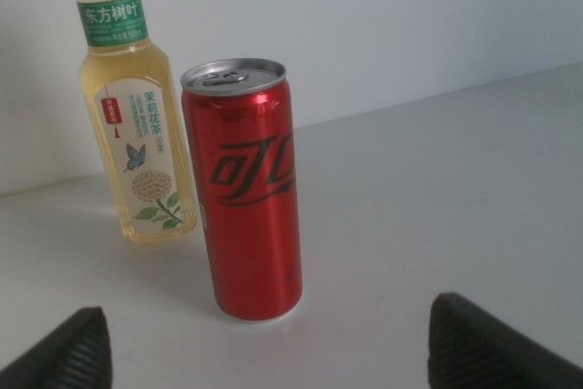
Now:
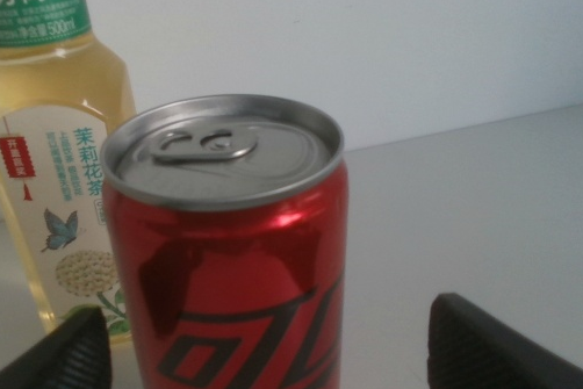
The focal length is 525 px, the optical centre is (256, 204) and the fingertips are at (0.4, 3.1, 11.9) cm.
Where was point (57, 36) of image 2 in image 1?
[132, 39]
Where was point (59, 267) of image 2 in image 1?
[134, 181]
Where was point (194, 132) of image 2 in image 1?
[220, 73]
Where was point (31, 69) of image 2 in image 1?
[118, 58]
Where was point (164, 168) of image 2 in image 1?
[208, 86]
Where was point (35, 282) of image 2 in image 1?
[118, 195]
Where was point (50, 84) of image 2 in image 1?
[129, 66]
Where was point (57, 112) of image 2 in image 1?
[134, 82]
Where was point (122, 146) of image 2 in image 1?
[190, 80]
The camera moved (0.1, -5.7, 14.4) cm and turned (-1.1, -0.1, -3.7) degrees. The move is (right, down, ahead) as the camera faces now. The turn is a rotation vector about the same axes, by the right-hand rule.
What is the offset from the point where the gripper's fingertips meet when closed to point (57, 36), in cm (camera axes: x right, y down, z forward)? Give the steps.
Match in image 1: (132, 39)
Lens distortion: small
Without the rotation = (132, 39) rotated by (1.1, 0.1, 3.7) degrees = (143, 20)
Disparity in x = 143 − 57 = 86 px
Pixels from centre = 143 − 256 = -113 px
Depth = (focal length × move right − pixels from centre × move ahead) ÷ disparity = (525 × 0.1 − (-113) × 14.4) ÷ 86 = (52.5 − (-1627.2)) ÷ 86 = 1679.7 ÷ 86 = 19.5 cm
Right of the camera = (x − centre x) × depth ÷ focal length = (57 − 256) × 19.5 ÷ 525 = -7.4 cm
Down from the camera = (y − centre y) × depth ÷ focal length = (36 − 204) × 19.5 ÷ 525 = -6.2 cm
From the fingertips = (right, down, depth) − fingertips = (-7.4, -6.2, 19.5) − (0.4, 3.1, 11.9) = (-7.8, -9.3, 7.6) cm
Between the fingers? no
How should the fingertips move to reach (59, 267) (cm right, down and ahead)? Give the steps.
Match in image 1: (134, 181)
Lens distortion: small
Without the rotation = (134, 181) rotated by (1.1, 0.1, 3.7) degrees = (137, 163)
Disparity in y = 163 − 267 = -104 px
Pixels from centre = 163 − 204 = -41 px
Depth = (focal length × move down − pixels from centre × move ahead) ÷ disparity = (525 × (-5.7) − (-41) × 14.4) ÷ (-104) = (-2992.5 − (-590.4)) ÷ (-104) = -2402.1 ÷ (-104) = 23.1 cm
Right of the camera = (x − centre x) × depth ÷ focal length = (59 − 256) × 23.1 ÷ 525 = -8.7 cm
Down from the camera = (y − centre y) × depth ÷ focal length = (267 − 204) × 23.1 ÷ 525 = 2.8 cm
From the fingertips = (right, down, depth) − fingertips = (-8.7, 2.8, 23.1) − (0.4, 3.1, 11.9) = (-9.1, -0.3, 11.2) cm
Between the fingers? no
